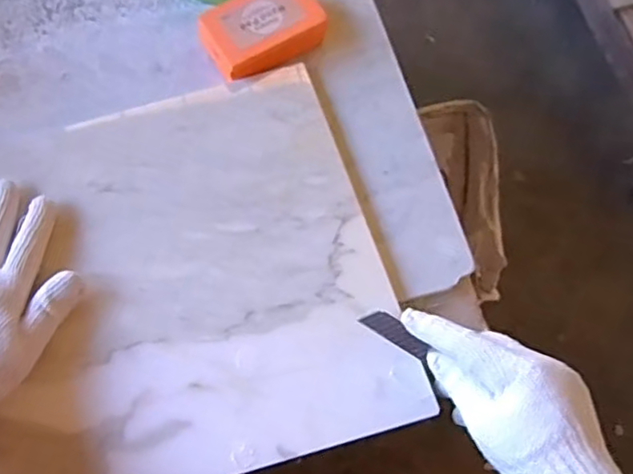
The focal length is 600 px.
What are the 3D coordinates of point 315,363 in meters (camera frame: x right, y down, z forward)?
(-0.002, 0.094, 0.440)

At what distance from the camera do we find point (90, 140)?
48.9 centimetres

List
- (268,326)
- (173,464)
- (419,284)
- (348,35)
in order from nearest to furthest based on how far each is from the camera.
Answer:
(173,464) → (268,326) → (419,284) → (348,35)

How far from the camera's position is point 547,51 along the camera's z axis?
1.65 metres

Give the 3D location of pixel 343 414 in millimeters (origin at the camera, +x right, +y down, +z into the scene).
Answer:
(18, 129, 431)

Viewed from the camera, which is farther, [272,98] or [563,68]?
[563,68]

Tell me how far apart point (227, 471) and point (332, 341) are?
0.399 ft

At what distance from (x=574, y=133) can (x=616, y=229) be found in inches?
9.56

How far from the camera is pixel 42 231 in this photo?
1.429 feet

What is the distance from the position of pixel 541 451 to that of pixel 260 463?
0.18 metres

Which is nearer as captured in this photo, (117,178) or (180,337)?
(180,337)

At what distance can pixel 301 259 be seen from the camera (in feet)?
1.54

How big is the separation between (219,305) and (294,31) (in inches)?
9.51

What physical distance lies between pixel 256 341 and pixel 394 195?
0.17 meters

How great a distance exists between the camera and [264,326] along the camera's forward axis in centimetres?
44.4

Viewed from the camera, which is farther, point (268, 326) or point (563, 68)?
point (563, 68)

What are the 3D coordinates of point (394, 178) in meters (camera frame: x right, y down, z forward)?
(0.060, -0.046, 0.522)

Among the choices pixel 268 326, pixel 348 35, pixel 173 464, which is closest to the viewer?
pixel 173 464

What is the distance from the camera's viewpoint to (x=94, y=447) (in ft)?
1.29

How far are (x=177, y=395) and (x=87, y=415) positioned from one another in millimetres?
67

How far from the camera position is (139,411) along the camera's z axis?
1.331 feet

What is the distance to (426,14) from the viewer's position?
1714 millimetres

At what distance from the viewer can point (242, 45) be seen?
0.51m
